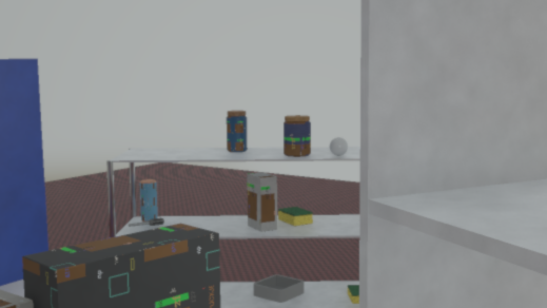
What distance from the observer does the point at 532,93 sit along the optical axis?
576 millimetres

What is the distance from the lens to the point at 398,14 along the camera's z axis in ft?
1.677

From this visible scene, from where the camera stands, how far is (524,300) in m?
0.599

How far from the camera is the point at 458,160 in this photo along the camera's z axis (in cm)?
55.1

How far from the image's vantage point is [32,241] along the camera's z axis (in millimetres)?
1237

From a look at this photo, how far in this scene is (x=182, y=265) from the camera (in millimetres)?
659
